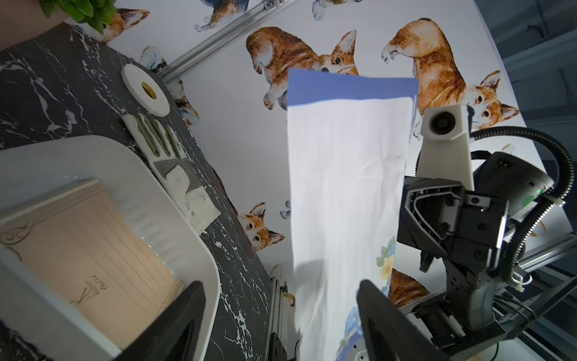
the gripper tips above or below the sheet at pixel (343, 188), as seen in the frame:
below
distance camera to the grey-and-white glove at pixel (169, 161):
43.1 centimetres
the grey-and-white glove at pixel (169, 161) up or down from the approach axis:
down
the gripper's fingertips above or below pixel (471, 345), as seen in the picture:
above
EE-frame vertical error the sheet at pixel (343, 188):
up 3.5 centimetres
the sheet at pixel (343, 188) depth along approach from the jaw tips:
3.0 centimetres
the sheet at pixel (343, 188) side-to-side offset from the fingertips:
right 3.2 centimetres
